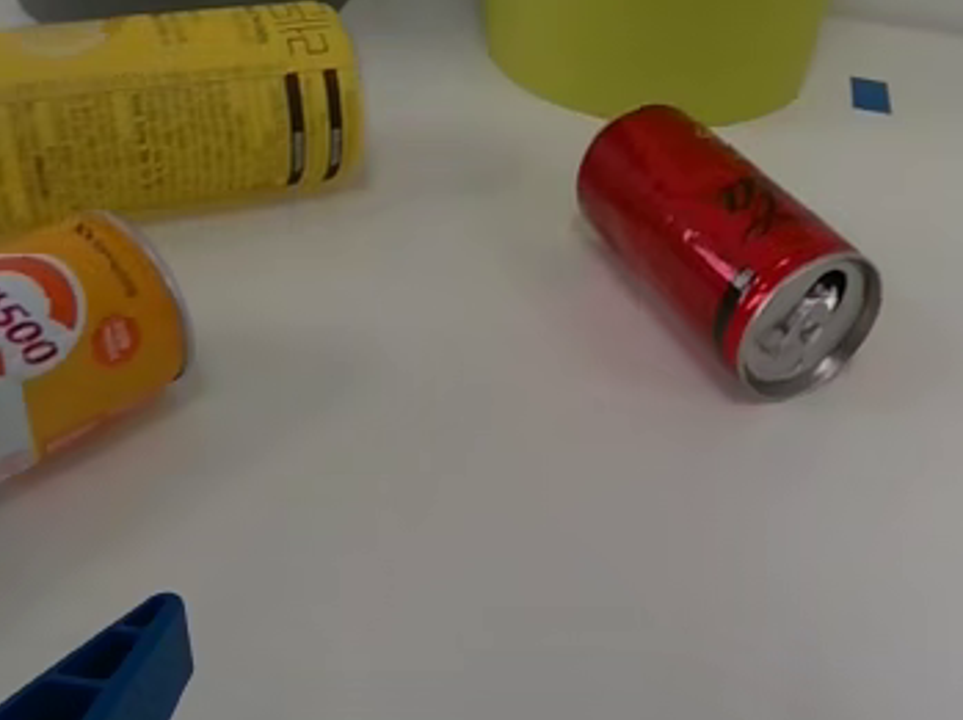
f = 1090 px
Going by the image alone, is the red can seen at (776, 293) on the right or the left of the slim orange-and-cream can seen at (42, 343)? Right
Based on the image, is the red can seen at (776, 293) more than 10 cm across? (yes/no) No
